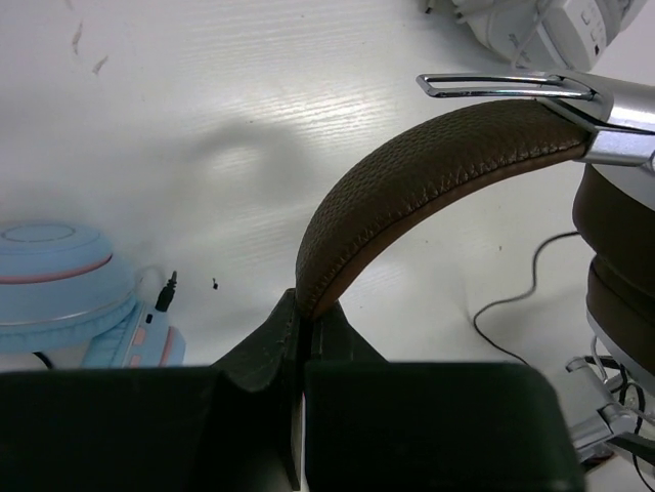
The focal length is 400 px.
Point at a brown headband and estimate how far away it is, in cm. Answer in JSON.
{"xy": [478, 146], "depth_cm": 9.1}
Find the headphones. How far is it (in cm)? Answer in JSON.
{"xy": [67, 289], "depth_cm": 20.2}
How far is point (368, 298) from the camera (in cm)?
36.3
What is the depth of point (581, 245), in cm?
46.3
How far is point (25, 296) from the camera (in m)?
0.192
